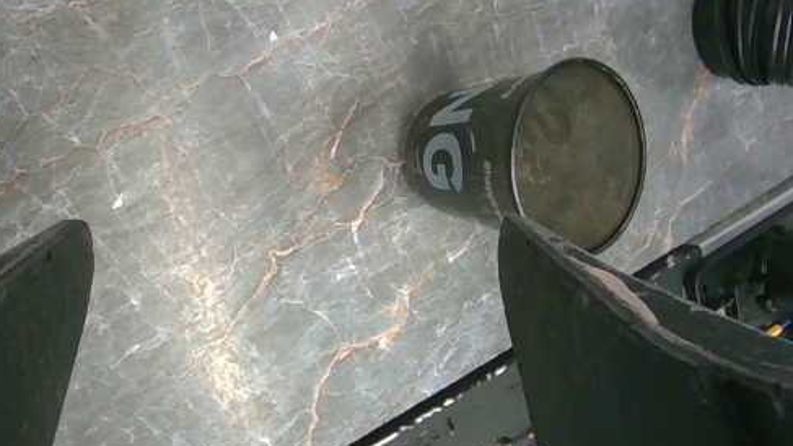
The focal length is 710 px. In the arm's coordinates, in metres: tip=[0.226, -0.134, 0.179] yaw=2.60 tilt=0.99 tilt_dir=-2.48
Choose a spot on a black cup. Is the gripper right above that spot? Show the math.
Black cup: pixel (521, 145)
Going straight down, the gripper lands at: (104, 192)
Offset right in the picture ≈ 0.150 m
Offset up in the picture ≈ 0.018 m
Picture right, in the arm's axes = (cos(yaw), sin(yaw)) = (cos(2.60), sin(2.60)) = (-0.857, 0.516)
Picture up, in the arm's axes = (-sin(yaw), cos(yaw)) = (-0.516, -0.857)
Move = offset right · picture right + offset up · picture up = 0.150 · (-0.857, 0.516) + 0.018 · (-0.516, -0.857) = (-0.138, 0.062) m
Goal = tip + move = (0.226, -0.134) + (-0.138, 0.062) = (0.088, -0.072) m
Length of the move = √((-0.138)² + 0.062²) = 0.151 m
Lined up (within 0.02 m)? 0.151 ≥ 0.02, so no
